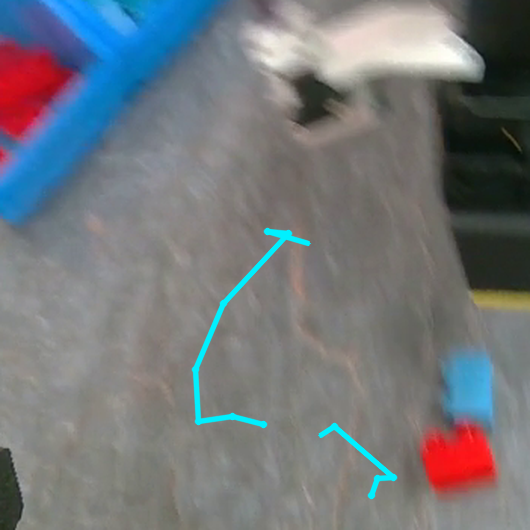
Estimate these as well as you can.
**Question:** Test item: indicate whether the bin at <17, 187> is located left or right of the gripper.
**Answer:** left

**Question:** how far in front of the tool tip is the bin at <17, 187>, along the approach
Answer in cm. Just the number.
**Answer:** 34.6

